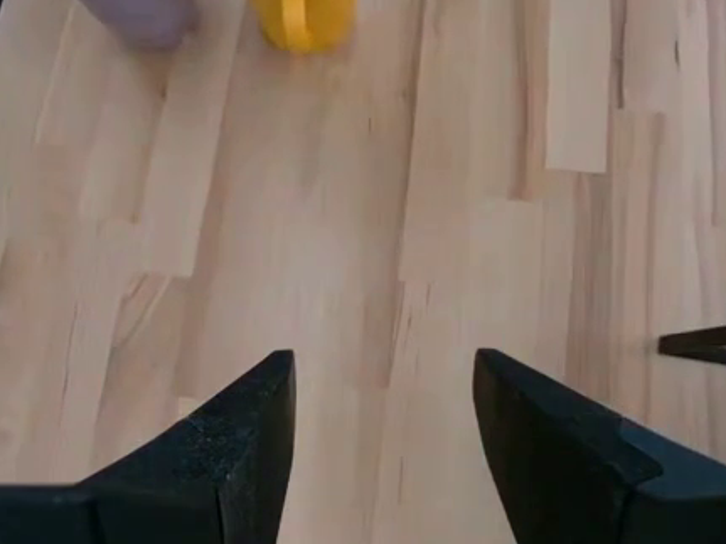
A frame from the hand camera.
Operator: depth from camera for the spot at pixel column 234, row 10
Give it in centimetres.
Robot: 42
Operator: how far away is the spot at pixel column 491, row 273 from the camera in this shot
Give it in centimetres.
Robot: 37
Operator: What's the length of the vector from the spot at pixel column 491, row 273 to the spot at pixel column 64, row 34? Give it in centimetres.
Robot: 37
Operator: So how far away from us is the spot at pixel column 64, row 34 in this picture? Give it in centimetres.
Robot: 41
